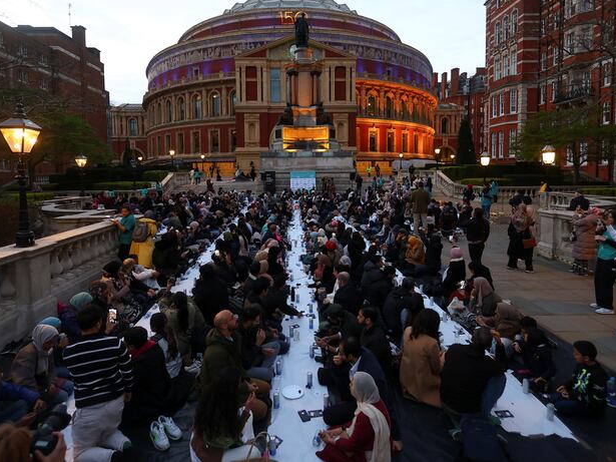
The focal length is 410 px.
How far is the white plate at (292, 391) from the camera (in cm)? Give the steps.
Opposite edges: (281, 392), (304, 391)
Actual size across the view ≈ 31.8 cm
Size in the image = √((304 − 281)² + (392 − 391)²) = 23 px
Distance from the camera = focal length × actual size / size in the image = 410 × 31.8 / 23 = 566.9 cm
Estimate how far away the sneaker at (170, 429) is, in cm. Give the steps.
Opposite edges: (162, 415), (179, 439)
Actual size across the view ≈ 33.7 cm
Size in the image = √((179 − 162)² + (439 − 415)²) = 29 px
Distance from the camera = focal length × actual size / size in the image = 410 × 33.7 / 29 = 476.4 cm
